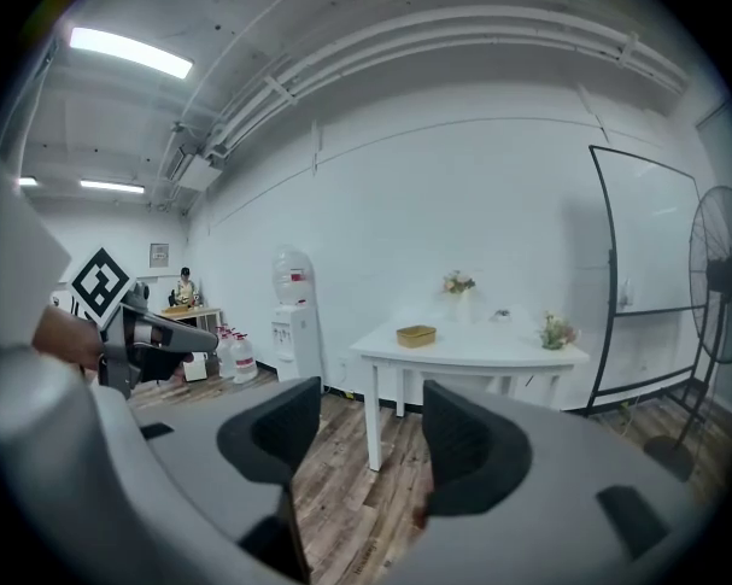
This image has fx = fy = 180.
What depth does the camera see the surface at (484,269) at?
3.2 feet
Please determine how far apart the surface at (433,148) and the surface at (324,402) are.
7.2 feet
So is the surface at (433,148) further from the camera than 1 foot, would you say? Reply YES or NO.
YES
Check whether the distance from the camera to the surface at (273,275) exceeds 11 feet. Reply YES or NO.
NO
